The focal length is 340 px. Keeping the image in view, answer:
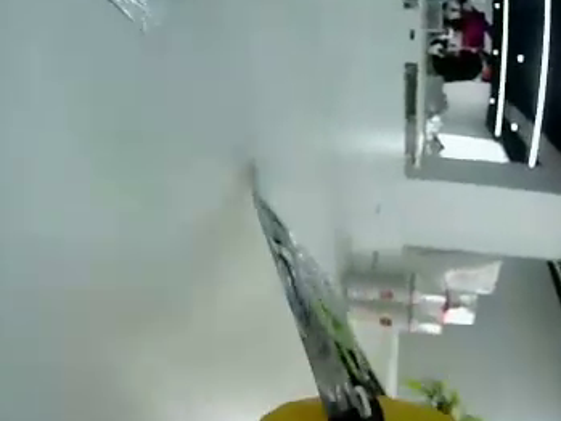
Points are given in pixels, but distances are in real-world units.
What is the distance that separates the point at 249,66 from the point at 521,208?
2.924m

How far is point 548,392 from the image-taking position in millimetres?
1856

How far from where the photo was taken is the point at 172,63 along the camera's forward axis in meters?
0.119

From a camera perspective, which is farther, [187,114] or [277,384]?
[277,384]

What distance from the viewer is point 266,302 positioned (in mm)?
205

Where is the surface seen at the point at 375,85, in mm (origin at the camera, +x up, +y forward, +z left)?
(200, 500, -141)

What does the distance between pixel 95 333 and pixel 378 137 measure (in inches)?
21.56

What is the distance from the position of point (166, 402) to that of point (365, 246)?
42.4 cm

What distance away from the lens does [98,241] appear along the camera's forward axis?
9.7 centimetres

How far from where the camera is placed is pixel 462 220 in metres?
2.598

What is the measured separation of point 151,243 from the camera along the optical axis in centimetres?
12.0

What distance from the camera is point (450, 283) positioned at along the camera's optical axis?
0.360 metres

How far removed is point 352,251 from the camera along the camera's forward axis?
0.420 metres

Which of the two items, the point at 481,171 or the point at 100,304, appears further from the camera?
the point at 481,171

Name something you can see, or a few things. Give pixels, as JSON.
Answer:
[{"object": "thin flat sachet", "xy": [312, 306]}]

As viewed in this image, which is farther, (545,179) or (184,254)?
(545,179)

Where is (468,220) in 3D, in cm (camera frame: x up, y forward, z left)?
(-7.0, 257.2, -158.3)

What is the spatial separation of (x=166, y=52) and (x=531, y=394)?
10.261 ft
